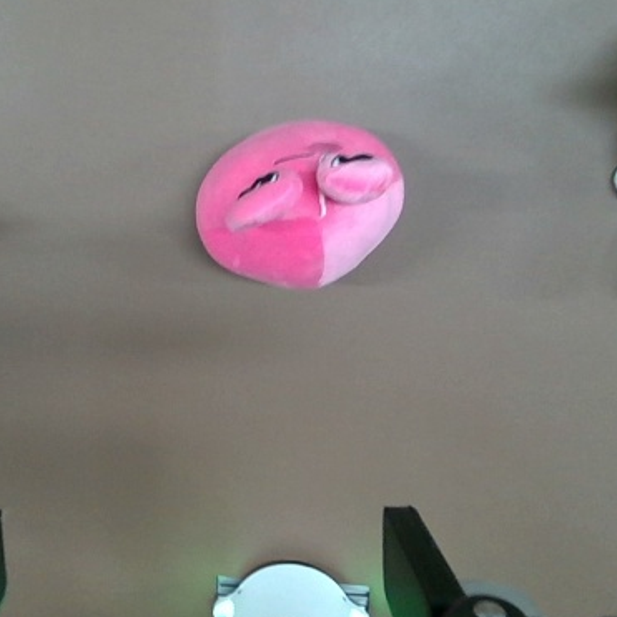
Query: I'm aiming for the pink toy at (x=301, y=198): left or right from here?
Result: right
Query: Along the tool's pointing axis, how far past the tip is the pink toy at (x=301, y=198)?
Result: around 35.9 centimetres
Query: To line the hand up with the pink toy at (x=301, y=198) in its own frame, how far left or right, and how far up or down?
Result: 6.6 centimetres to the right, then 8.6 centimetres up
